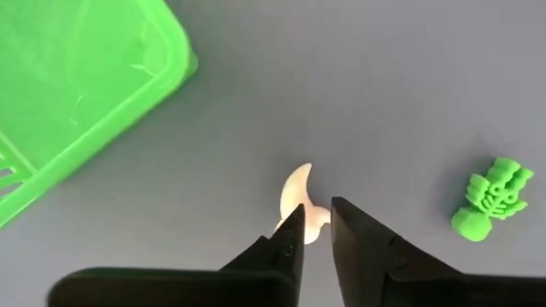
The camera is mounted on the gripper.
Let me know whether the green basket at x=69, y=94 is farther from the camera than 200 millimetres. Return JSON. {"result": false}
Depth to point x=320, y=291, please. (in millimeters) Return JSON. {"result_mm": 133}
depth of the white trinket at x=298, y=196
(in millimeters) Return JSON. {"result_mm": 126}
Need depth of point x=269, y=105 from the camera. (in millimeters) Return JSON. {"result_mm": 121}
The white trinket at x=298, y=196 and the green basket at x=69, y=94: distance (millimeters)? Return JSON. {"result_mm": 104}
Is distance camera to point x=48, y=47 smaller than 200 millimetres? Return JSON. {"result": true}
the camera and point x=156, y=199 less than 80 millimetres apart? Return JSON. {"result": false}
